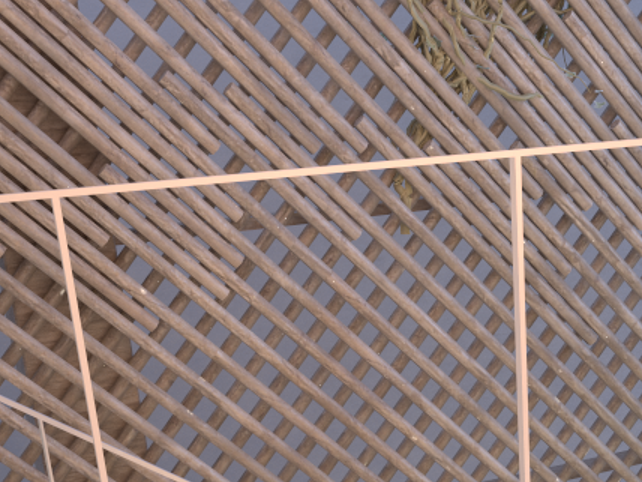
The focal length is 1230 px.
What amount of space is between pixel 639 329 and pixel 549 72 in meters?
0.72

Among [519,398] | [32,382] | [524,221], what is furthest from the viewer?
[524,221]

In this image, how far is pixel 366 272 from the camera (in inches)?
123

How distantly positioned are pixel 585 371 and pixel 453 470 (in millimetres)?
502

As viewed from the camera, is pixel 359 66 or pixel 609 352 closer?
pixel 359 66

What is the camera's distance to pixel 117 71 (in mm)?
2931

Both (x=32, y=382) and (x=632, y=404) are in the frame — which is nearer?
(x=32, y=382)

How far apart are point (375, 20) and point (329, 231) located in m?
0.47

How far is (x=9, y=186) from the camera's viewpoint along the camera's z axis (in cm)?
279

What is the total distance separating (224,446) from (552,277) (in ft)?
3.23

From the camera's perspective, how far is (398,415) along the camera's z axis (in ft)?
10.4

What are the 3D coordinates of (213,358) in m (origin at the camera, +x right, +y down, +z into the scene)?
(-0.25, 0.27, 2.98)

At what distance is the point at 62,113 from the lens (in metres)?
2.83

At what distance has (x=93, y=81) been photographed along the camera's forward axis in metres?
2.85

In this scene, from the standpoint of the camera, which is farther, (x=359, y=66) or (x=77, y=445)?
(x=359, y=66)

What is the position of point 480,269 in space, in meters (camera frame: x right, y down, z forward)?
(0.60, 0.11, 4.79)

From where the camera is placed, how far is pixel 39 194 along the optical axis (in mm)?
1477

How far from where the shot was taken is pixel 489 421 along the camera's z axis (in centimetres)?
328

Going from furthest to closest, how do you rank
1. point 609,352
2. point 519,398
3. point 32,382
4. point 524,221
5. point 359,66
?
point 609,352, point 359,66, point 524,221, point 32,382, point 519,398

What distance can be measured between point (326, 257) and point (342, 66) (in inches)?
16.7

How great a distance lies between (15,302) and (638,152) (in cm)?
163

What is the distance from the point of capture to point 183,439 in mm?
4505

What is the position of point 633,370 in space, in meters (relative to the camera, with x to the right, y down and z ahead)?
(0.87, 0.35, 3.46)
